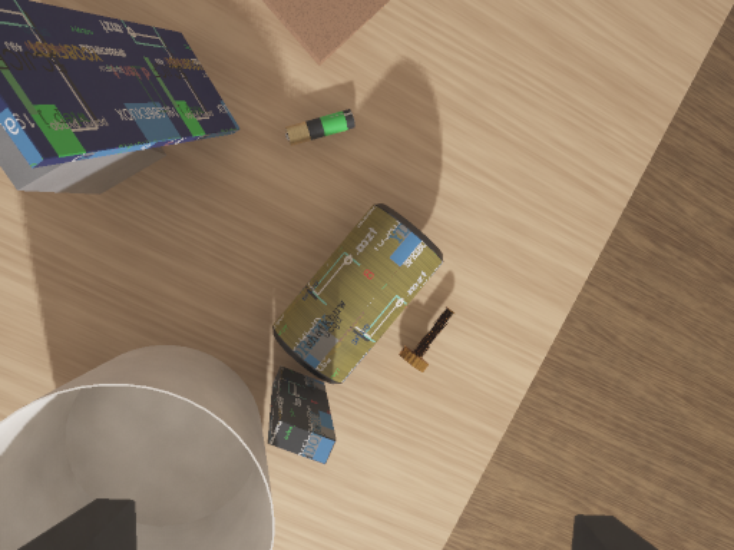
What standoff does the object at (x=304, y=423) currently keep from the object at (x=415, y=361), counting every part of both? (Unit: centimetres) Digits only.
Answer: 6
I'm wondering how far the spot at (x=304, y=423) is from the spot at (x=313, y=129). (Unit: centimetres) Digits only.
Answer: 21
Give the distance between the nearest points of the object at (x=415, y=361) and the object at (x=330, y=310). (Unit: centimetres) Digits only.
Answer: 3
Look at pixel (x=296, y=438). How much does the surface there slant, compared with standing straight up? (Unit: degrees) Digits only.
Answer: 90
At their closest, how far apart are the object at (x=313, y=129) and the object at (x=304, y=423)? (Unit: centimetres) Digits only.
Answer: 17
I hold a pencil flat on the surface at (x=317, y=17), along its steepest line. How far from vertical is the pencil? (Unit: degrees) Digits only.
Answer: 79
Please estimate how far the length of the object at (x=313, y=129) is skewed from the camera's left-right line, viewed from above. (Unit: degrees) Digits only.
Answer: 17
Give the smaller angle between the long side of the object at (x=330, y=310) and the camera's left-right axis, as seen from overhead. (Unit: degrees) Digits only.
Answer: 50
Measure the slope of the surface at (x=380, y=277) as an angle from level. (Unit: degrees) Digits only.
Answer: 3
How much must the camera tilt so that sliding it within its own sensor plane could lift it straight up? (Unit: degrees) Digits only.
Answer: 79
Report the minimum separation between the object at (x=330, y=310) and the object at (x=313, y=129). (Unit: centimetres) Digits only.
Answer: 6
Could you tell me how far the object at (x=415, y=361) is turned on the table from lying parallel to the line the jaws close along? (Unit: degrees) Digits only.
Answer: 55
